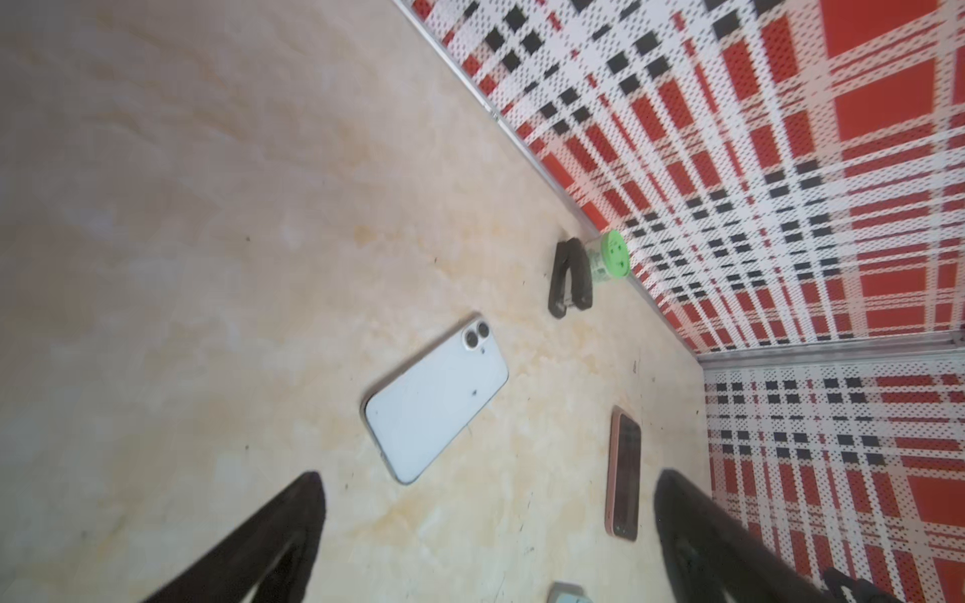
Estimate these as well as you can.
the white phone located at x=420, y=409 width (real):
2.9 in
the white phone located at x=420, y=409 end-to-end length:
5.5 in
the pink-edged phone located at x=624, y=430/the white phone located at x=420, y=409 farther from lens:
The pink-edged phone
